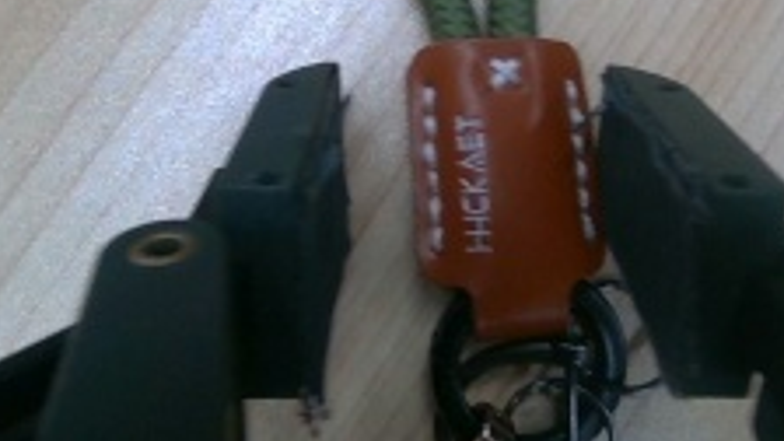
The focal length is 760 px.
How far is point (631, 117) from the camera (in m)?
0.086
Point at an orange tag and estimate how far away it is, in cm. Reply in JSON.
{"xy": [498, 96], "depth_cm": 10.2}
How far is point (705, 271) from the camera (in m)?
0.073
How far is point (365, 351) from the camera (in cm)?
11.0
